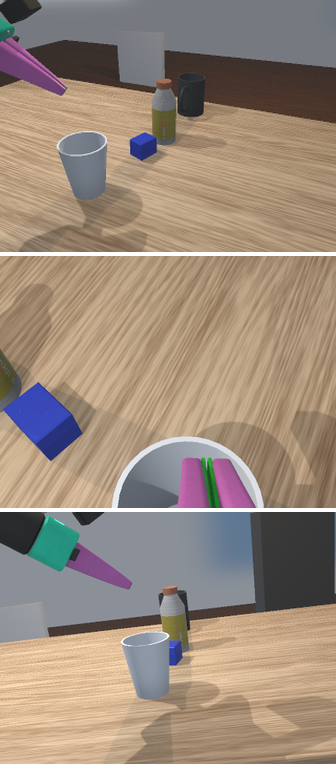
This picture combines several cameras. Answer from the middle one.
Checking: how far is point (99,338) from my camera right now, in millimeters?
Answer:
Close to 354 mm.
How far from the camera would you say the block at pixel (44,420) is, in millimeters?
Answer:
Maybe 264 mm.
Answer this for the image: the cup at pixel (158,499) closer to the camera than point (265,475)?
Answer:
Yes.
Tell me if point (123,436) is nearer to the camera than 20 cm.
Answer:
No.
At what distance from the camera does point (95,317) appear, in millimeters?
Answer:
The camera is 369 mm from point (95,317).
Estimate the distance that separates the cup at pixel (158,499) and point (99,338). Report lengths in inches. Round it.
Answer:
Just about 7 in.
